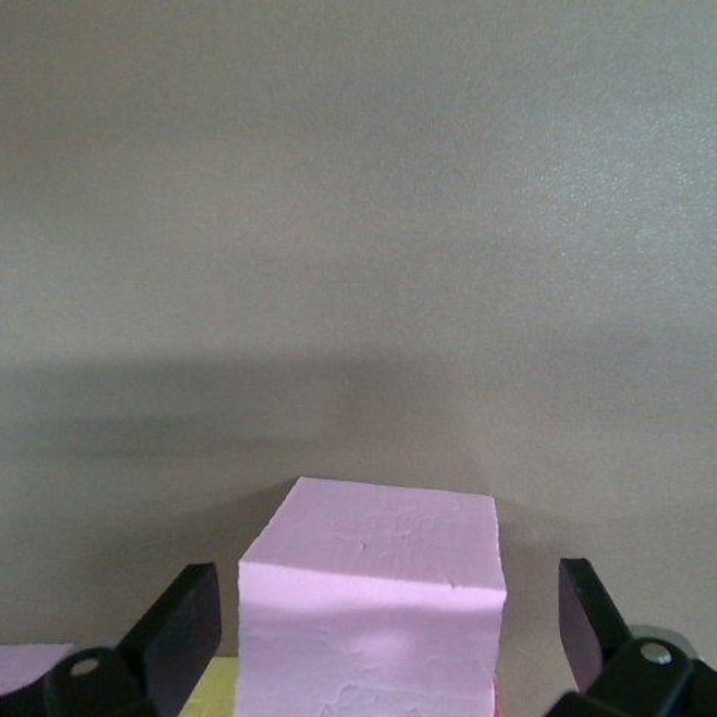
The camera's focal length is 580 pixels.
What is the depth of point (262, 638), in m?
0.13
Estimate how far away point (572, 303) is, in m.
0.18
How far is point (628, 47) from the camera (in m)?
0.17
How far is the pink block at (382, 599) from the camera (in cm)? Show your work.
True size ≈ 5.8 cm
Opposite edges: (241, 596), (503, 602)
Size in the image = √((503 - 241)² + (602 - 596)²) = 262 px
Depth = focal length · true size / size in the image = 580 · 5.8 / 262 = 12.8 cm
